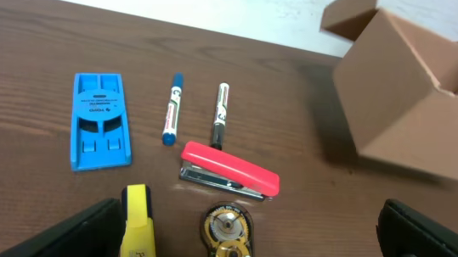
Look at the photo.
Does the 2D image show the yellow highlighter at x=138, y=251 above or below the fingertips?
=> below
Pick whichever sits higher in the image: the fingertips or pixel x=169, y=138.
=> pixel x=169, y=138
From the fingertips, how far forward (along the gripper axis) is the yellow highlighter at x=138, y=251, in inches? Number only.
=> 2.7
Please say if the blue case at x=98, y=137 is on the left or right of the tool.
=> left
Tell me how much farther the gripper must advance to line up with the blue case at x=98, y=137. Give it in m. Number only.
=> 0.175
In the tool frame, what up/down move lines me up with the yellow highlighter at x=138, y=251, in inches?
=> 4.3 down
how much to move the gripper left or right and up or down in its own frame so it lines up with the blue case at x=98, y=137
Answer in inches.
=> 6.1 left, 2.9 down
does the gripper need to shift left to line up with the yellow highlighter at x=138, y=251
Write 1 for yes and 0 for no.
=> 1
